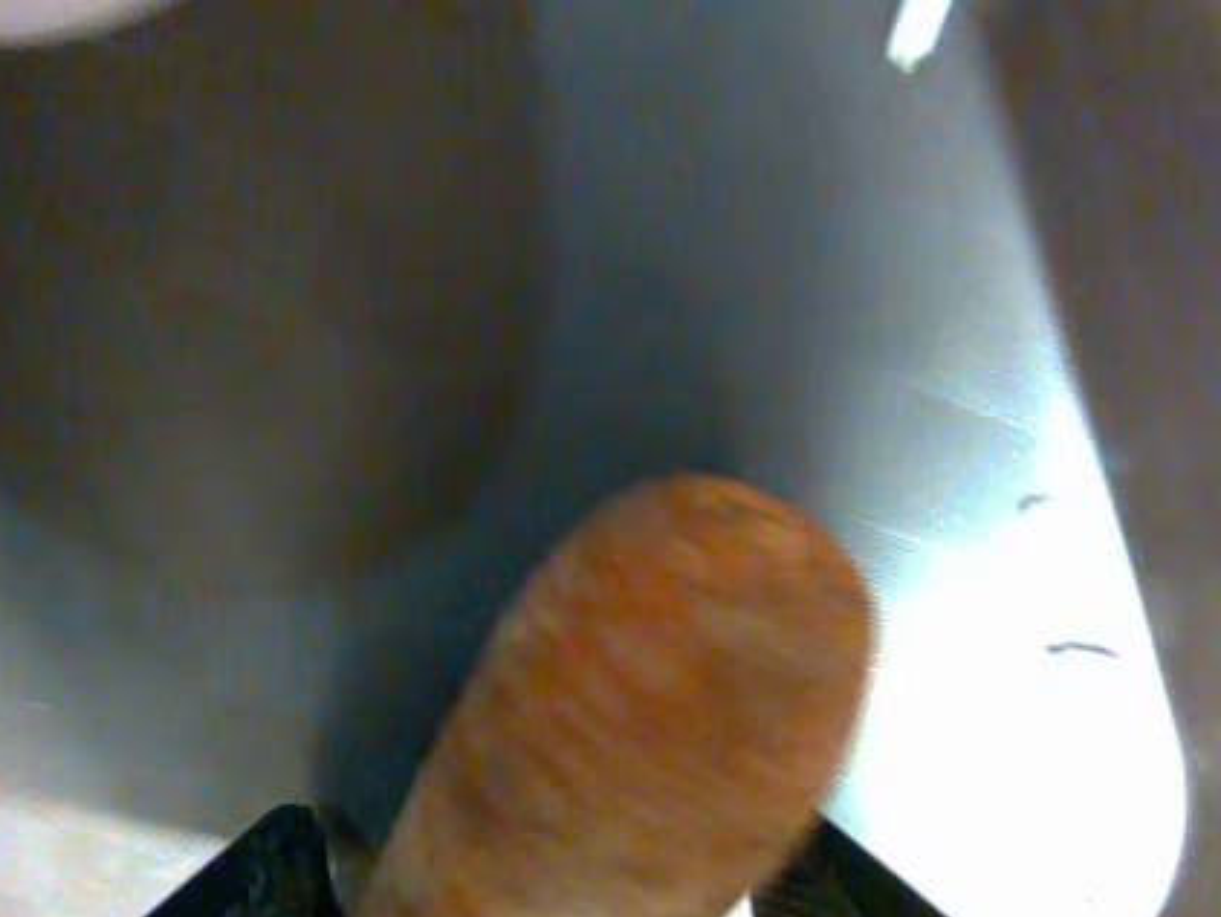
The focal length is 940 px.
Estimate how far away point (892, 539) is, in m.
0.08
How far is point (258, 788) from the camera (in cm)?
9.8
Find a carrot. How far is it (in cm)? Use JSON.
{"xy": [637, 750], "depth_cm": 7.3}
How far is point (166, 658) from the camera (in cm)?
9.3
